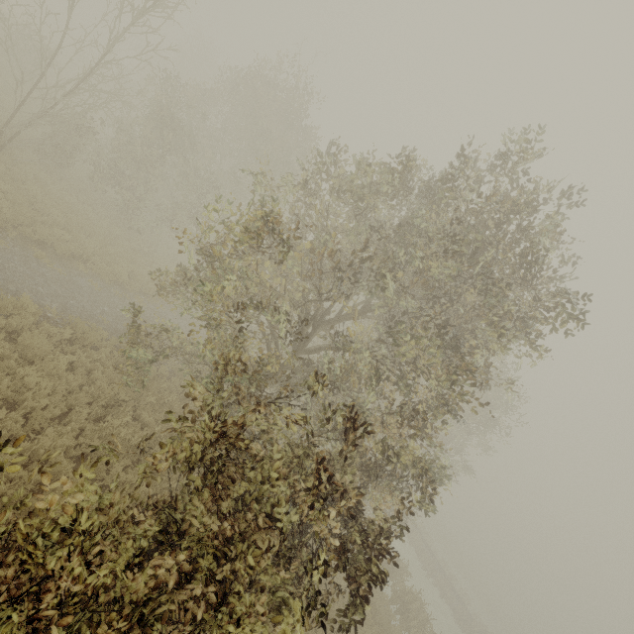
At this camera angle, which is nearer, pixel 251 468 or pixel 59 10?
pixel 251 468

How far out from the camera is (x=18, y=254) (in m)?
10.3

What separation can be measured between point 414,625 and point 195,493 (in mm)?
22682

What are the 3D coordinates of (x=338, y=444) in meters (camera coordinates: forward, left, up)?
(7.71, -0.52, -3.10)

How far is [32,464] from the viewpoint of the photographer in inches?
254

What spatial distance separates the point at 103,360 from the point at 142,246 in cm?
1107

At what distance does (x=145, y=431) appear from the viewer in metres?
9.53

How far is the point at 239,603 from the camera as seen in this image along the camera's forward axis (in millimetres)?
3596

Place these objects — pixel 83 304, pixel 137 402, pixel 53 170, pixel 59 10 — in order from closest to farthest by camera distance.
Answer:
pixel 137 402 → pixel 83 304 → pixel 53 170 → pixel 59 10

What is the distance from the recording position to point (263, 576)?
3.90m

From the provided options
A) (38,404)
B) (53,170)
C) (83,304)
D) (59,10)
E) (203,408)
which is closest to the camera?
(203,408)

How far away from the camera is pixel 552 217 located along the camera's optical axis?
6402mm

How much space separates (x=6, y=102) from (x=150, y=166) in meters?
6.37

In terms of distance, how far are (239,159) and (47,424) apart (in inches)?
800

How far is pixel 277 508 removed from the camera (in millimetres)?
3811

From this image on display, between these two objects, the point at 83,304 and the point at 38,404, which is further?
the point at 83,304

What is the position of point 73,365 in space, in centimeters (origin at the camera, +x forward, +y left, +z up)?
(936, 718, -142)

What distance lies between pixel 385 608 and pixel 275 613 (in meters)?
16.4

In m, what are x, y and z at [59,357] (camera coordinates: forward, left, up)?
(8.51, 6.90, -1.08)

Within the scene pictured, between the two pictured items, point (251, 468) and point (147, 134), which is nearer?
point (251, 468)

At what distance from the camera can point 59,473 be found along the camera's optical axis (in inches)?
272

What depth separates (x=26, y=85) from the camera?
1927cm
